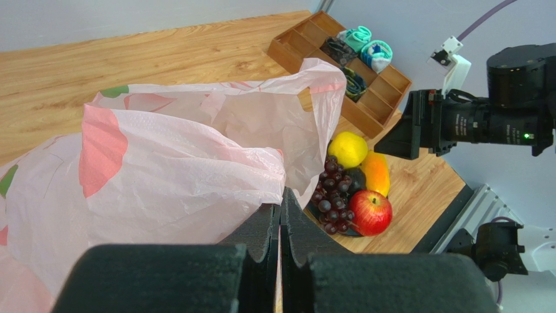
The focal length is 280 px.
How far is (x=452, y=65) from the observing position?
0.394 m

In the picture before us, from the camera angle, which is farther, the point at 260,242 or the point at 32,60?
the point at 32,60

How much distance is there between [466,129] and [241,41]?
1.793 ft

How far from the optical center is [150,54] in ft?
1.918

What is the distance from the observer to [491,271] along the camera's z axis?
49.1 centimetres

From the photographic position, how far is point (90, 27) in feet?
1.737

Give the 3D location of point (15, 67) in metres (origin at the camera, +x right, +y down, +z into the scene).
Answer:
(-0.445, -0.153, 0.467)

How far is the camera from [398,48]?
807 millimetres

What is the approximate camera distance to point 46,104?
0.456 m

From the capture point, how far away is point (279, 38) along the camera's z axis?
0.708m

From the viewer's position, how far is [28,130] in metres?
0.427

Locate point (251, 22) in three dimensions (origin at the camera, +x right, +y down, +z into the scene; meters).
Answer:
(-0.082, -0.372, 0.764)

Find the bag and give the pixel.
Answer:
(183,163)

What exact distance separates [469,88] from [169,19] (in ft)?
2.477

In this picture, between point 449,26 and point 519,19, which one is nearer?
point 519,19

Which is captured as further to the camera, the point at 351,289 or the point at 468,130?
the point at 468,130

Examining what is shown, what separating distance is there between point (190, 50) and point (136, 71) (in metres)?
0.134

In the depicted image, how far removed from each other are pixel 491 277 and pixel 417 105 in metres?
0.356
